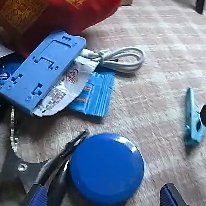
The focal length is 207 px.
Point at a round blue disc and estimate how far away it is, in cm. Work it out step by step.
Pixel: (106, 168)
Edge pixels: (72, 153), (140, 184)
Size in pixels = √((140 - 72)² + (184 - 153)²) = 75 px
Actual size ≈ 4.8 cm
Depth = focal length × actual size / size in pixels = 207 × 4.8 / 75 = 13.2 cm
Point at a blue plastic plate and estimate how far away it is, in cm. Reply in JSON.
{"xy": [44, 68], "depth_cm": 14.5}
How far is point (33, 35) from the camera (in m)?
0.156
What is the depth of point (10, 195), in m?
0.127
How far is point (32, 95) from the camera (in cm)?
13.7
